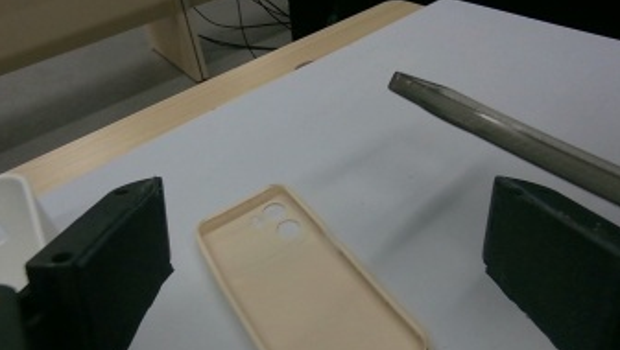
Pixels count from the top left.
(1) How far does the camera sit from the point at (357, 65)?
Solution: 47.1 cm
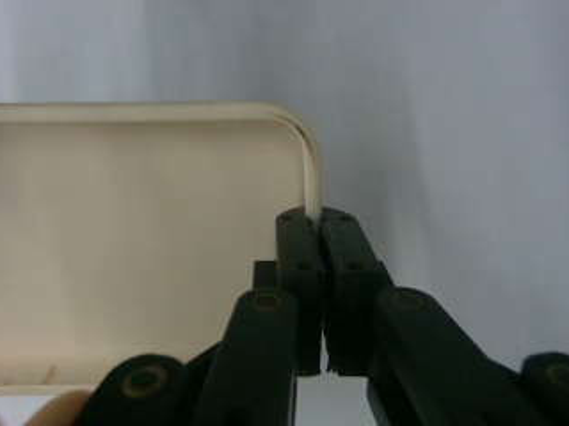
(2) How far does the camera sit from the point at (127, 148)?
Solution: 11.3 cm
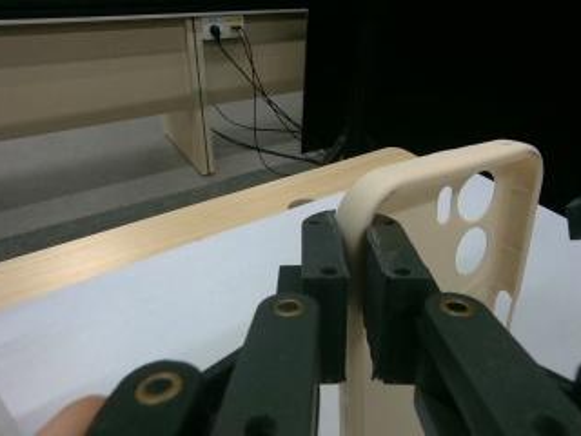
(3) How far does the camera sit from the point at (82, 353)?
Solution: 31.2 cm
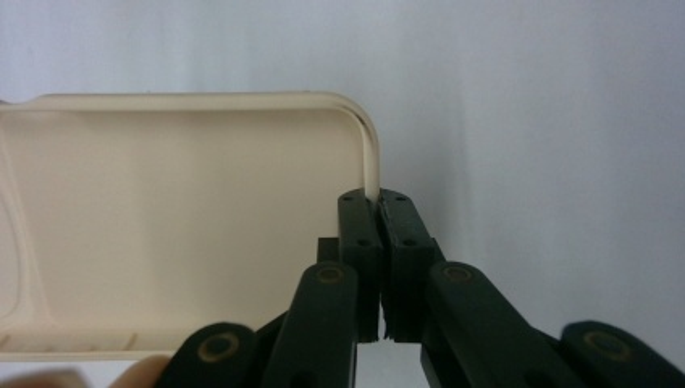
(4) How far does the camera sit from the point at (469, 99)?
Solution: 14.3 cm
